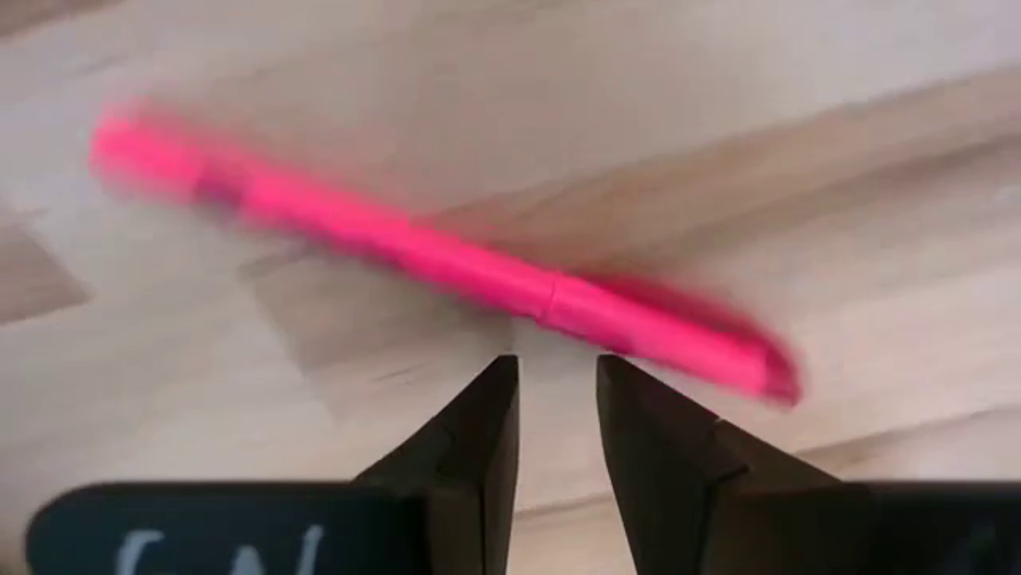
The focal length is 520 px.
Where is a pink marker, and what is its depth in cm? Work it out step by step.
Location: (433, 264)
Endpoints: (93, 133), (797, 371)
Size in pixels = √((797 − 93)² + (371 − 133)²) = 743 px
True size ≈ 15.0 cm
Depth = focal length × true size / size in pixels = 520 × 15.0 / 743 = 10.5 cm
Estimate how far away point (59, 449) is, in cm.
12.1
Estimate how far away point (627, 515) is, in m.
0.087
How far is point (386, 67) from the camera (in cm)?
8.2
